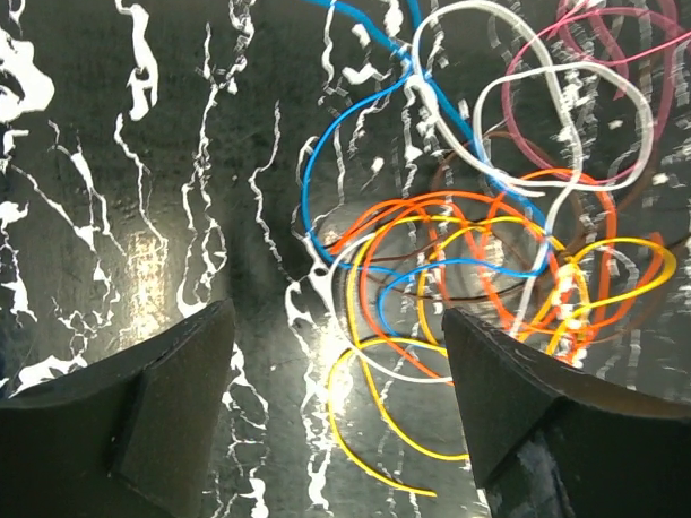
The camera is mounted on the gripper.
Report the depth value at the point at (408, 85). I need it in mm.

~239 mm.

Depth ordering question: the point at (320, 424) in front of the point at (19, 105) relative to the camera? Answer yes or no.

No.

closest to cam between the point at (80, 357) and the point at (225, 351)?

The point at (225, 351).

